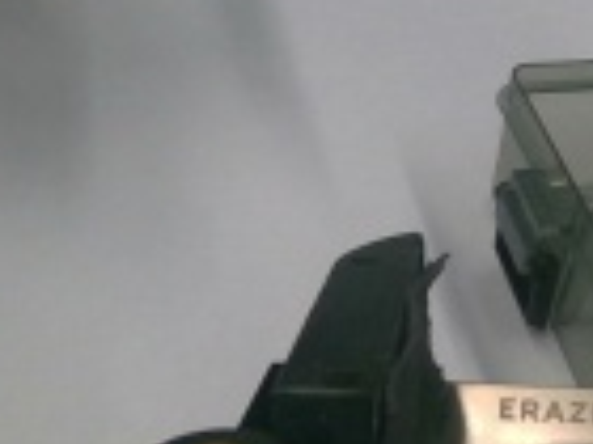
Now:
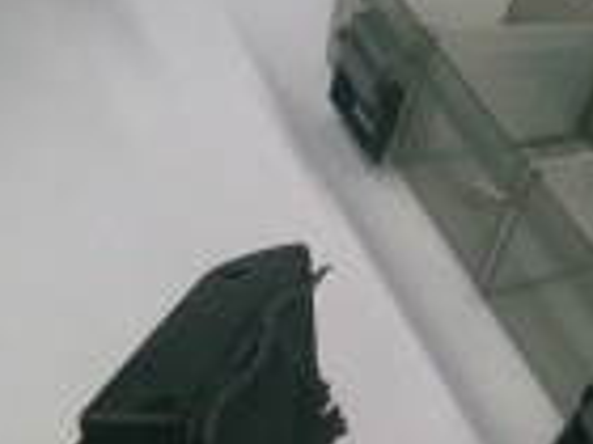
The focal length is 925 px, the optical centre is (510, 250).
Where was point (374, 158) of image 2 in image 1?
[528, 325]
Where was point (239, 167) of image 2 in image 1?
hidden
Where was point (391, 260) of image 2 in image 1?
out of view
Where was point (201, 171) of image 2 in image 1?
hidden
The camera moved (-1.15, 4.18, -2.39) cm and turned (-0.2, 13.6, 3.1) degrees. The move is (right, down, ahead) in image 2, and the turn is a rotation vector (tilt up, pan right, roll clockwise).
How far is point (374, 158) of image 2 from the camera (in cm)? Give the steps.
Match in image 1: (528, 325)
Lens distortion: small
Corrected for the turn = (528, 325) rotated by (0.2, -13.6, -3.1) degrees = (309, 328)
Parallax in y = 328 - 158 = 170 px
Pixels from centre = 328 - 250 = 78 px
Depth = (focal length * move down - pixels from centre * move ahead) / parallax = (925 * 4.18 - 78 * (-2.39)) / 170 = (3866.5 - (-186.42)) / 170 = 4052.92 / 170 = 23.8 cm
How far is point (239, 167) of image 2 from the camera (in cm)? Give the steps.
Match in image 1: hidden, so can't triangulate
Depth ≈ 23.0 cm
